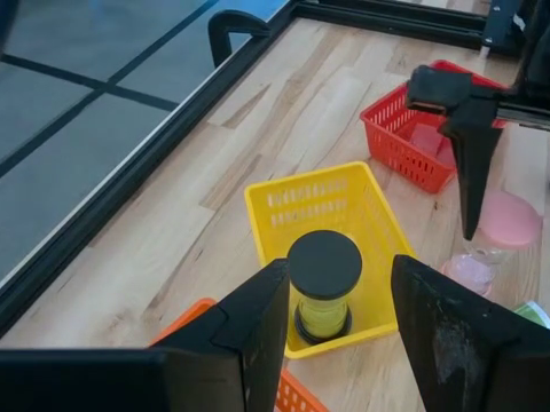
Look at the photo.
what is distance of the spot at pixel (x=188, y=284) to the camera
I need it in cm. No need to be exact.
=> 34cm.
what is distance of the spot at pixel (x=183, y=169) to the camera
I need it in cm. No need to be exact.
=> 43cm.
what is distance of the spot at pixel (x=67, y=68) to the camera
I need it in cm. No need to be exact.
=> 226cm.
what is distance of the spot at pixel (x=160, y=308) to the camera
I need it in cm. No need to be exact.
=> 33cm.
what is distance of the spot at pixel (x=356, y=197) to the camera
I need it in cm. No need to be exact.
=> 35cm.
what is distance of the spot at pixel (x=202, y=29) to the camera
I need it in cm. No need to be exact.
=> 242cm.
distance from camera to the spot at pixel (x=114, y=275), in cm? No need to be exact.
=> 35cm.
